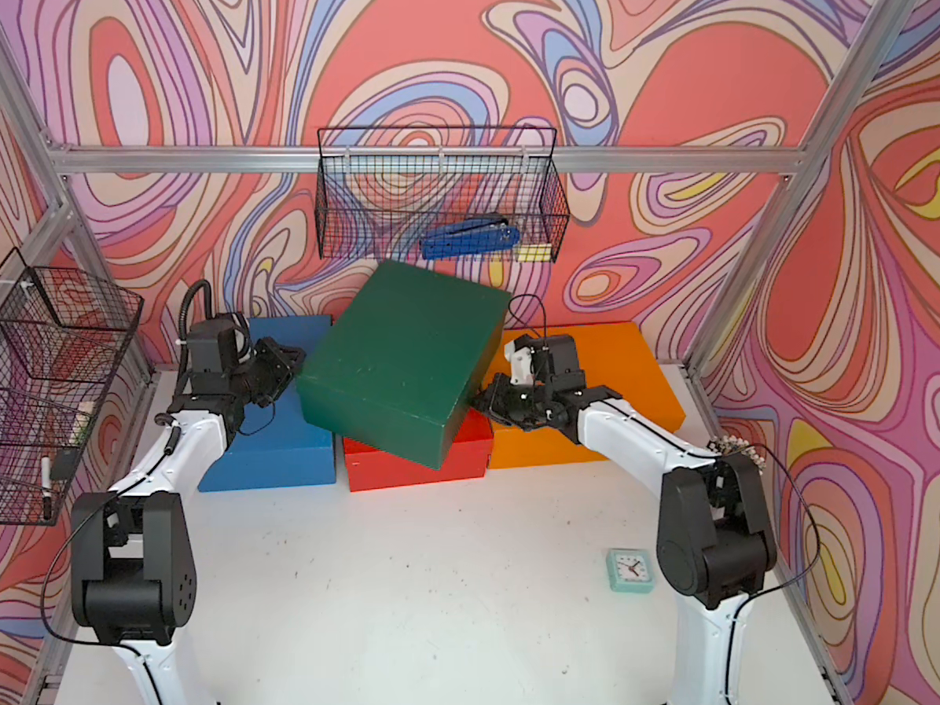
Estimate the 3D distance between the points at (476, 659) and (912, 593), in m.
0.574
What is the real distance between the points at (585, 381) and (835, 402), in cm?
41.4
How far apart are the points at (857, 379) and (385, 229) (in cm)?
76.2
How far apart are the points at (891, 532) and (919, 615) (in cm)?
10.5
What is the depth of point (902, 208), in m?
0.756
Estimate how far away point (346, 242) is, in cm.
105.4
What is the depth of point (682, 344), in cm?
124.6
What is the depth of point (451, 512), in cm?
101.2
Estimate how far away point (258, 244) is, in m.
1.055
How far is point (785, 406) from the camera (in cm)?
98.7
